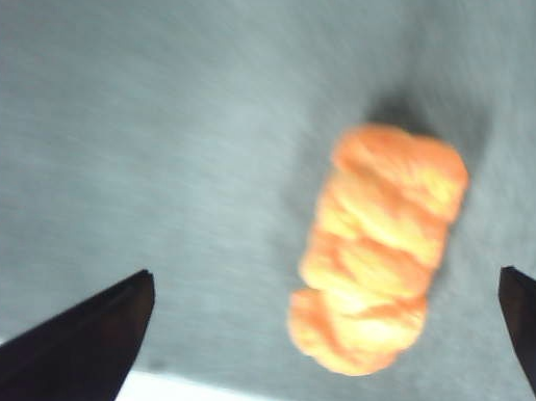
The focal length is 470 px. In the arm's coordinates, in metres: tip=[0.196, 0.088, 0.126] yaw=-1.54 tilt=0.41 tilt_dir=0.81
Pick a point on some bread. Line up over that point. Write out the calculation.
Bread: pixel (381, 247)
Going straight down, the gripper lands at: (377, 231)
Offset right in the picture ≈ 0.003 m
Offset up in the picture ≈ -0.006 m
Picture right, in the arm's axes = (cos(yaw), sin(yaw)) = (cos(-1.54), sin(-1.54)) = (0.031, -1.000)
Picture up, in the arm's axes = (-sin(yaw), cos(yaw)) = (1.000, 0.031)
Move = offset right · picture right + offset up · picture up = 0.003 · (0.031, -1.000) + (-0.006) · (1.000, 0.031) = (-0.006, -0.003) m
New position = tip + move = (0.196, 0.088) + (-0.006, -0.003) = (0.190, 0.085) m
Length of the move = √((-0.006)² + (-0.003)²) = 0.007 m
Lined up to begin with (within 0.02 m)? 0.007 < 0.02, so yes
